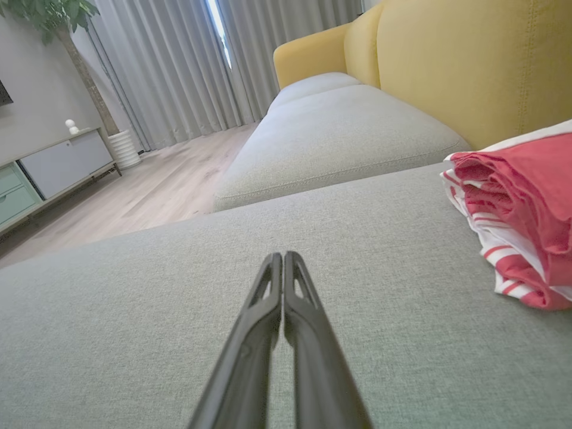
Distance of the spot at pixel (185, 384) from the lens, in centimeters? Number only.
18.7
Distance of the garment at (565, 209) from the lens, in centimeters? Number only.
15.2
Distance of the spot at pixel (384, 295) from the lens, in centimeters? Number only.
21.2
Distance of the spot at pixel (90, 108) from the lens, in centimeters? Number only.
310.1
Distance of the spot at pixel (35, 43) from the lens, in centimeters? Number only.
262.7
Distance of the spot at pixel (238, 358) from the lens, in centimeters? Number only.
6.4
